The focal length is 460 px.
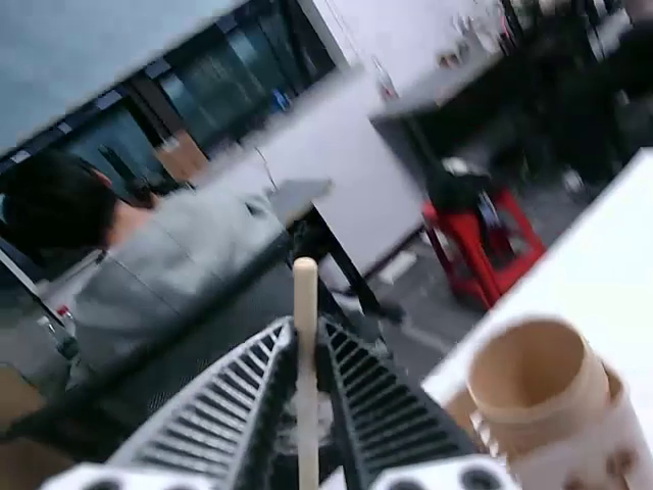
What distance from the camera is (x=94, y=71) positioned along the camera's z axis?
2.030 metres

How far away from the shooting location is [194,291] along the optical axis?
789 millimetres

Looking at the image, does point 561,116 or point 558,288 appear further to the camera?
point 561,116

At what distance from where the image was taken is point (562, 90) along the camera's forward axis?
187.1 cm

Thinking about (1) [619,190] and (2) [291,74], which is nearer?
(1) [619,190]

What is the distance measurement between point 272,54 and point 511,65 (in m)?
1.211

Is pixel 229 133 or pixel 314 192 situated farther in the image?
pixel 229 133

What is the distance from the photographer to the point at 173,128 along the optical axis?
2.251m

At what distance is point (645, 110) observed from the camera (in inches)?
87.37

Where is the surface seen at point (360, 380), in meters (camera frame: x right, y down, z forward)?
(0.007, 0.030, 0.103)

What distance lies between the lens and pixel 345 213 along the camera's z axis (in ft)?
8.049

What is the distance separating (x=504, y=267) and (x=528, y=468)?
5.297 feet

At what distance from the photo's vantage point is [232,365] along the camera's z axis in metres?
0.106

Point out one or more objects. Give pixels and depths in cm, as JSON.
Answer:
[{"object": "cups", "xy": [532, 383], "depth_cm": 31.7}]

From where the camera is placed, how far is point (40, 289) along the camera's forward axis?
2021 millimetres

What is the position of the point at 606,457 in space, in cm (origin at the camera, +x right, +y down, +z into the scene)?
(16.1, 12.2, 26.5)

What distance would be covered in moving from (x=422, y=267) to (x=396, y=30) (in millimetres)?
1258

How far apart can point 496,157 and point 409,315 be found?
1153mm
